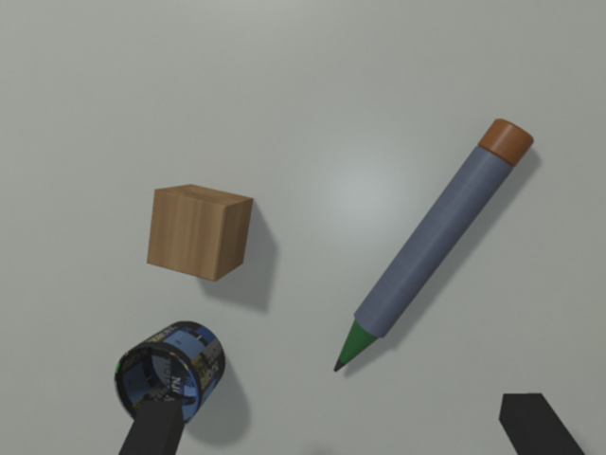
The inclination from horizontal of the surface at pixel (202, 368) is 88°.
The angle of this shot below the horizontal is 73°.
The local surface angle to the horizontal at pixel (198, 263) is 0°.
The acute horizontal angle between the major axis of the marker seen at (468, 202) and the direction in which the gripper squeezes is 56°.
